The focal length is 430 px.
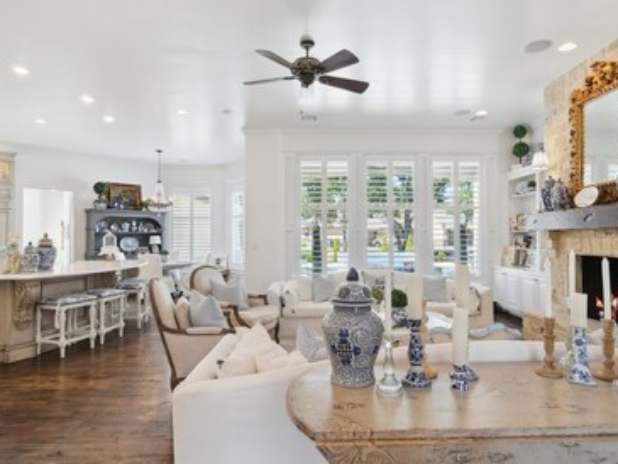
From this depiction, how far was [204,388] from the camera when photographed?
2006 millimetres

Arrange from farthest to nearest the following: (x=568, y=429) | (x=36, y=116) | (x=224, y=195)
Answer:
(x=224, y=195), (x=36, y=116), (x=568, y=429)

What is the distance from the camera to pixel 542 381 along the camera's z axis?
5.04 feet

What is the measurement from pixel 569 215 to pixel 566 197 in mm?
245

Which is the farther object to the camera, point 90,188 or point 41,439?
point 90,188

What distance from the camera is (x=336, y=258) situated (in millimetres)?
6448

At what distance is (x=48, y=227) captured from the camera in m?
8.43

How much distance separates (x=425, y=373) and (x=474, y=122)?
546 centimetres

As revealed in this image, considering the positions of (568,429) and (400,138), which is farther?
(400,138)

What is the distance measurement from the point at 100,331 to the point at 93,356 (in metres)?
0.59

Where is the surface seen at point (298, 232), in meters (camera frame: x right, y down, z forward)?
(-0.13, 0.01, 6.42)

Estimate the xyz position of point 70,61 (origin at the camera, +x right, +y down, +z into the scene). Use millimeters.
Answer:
(-2213, -1593, 4075)

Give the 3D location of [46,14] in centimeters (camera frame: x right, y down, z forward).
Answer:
(-192, -160, 321)

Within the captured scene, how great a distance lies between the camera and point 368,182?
6.45m

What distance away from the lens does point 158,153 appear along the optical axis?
8.57m

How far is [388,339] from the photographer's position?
5.00 feet

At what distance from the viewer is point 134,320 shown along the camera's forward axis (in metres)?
6.68

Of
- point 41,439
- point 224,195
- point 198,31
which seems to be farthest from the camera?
point 224,195

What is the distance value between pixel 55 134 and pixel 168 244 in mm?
3283

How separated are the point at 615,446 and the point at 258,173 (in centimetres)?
570

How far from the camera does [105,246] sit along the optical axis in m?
7.54

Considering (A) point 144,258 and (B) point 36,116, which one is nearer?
(B) point 36,116

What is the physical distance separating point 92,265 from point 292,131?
338cm
